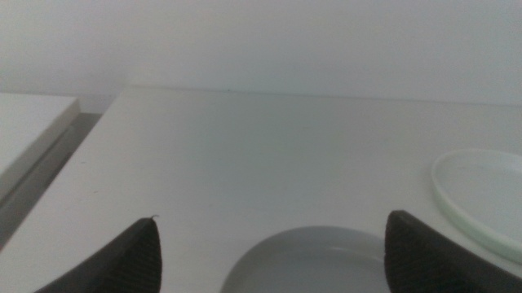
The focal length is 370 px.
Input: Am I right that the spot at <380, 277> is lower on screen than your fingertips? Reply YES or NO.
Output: YES.
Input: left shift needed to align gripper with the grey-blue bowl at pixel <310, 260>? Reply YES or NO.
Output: NO.
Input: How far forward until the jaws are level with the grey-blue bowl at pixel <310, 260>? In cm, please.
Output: 16.6 cm.
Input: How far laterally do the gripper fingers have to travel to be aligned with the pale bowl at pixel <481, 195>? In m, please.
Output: 0.246 m right.
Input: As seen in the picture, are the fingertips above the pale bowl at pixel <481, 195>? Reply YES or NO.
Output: NO.
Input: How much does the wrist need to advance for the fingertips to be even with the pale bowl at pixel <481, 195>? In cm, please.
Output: 27.2 cm.
